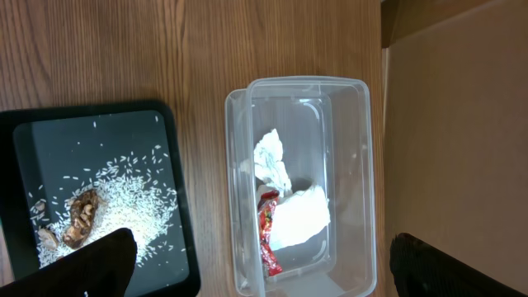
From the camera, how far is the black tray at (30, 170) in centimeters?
31.1cm.
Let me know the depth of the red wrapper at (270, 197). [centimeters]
37.9cm.
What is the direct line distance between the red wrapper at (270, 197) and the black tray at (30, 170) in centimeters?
29.4cm.
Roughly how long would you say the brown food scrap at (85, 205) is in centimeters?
7.1cm.
